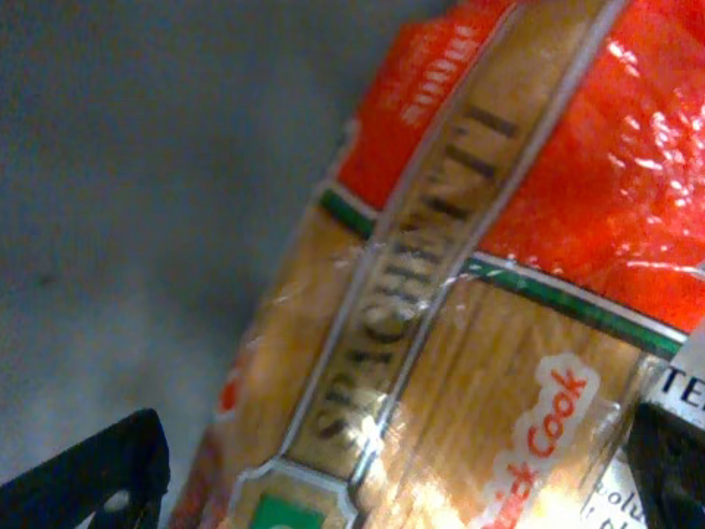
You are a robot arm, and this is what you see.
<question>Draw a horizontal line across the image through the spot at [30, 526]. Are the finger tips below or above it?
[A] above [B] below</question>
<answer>A</answer>
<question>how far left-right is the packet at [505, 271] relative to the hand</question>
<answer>right 1.9 cm</answer>
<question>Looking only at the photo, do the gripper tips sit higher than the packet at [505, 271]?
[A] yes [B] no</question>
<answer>B</answer>
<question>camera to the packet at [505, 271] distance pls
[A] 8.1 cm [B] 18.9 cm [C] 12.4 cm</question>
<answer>A</answer>
